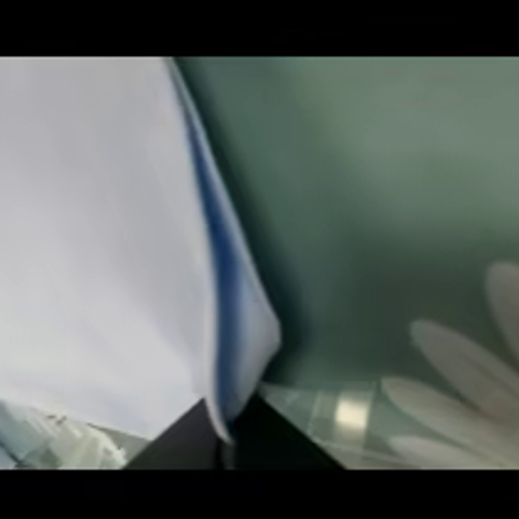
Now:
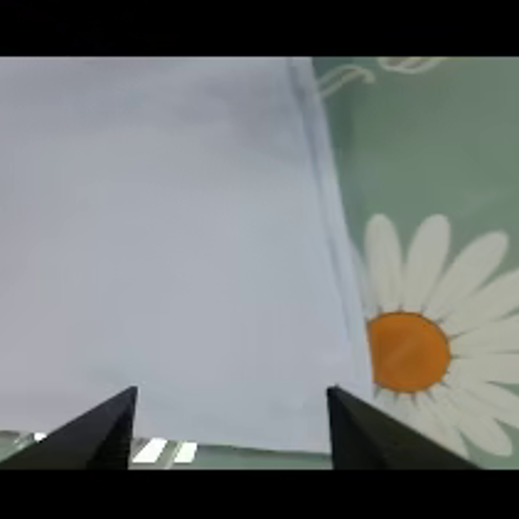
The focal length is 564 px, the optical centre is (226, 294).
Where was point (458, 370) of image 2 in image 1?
out of view
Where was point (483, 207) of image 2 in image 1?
out of view
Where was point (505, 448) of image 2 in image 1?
out of view
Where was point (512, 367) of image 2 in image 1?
out of view
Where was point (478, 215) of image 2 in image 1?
out of view
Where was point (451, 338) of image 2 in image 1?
out of view
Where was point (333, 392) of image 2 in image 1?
on the gripper
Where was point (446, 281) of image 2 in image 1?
out of view
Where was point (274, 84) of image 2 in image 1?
out of view
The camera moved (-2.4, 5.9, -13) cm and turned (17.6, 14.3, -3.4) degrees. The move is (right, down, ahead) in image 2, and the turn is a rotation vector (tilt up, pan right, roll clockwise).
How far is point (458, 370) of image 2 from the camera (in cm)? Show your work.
Same point in image 1: out of view, so can't triangulate
Estimated depth: about 23.7 cm
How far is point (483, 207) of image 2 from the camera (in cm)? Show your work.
Same point in image 1: out of view, so can't triangulate
Estimated depth: about 21.1 cm
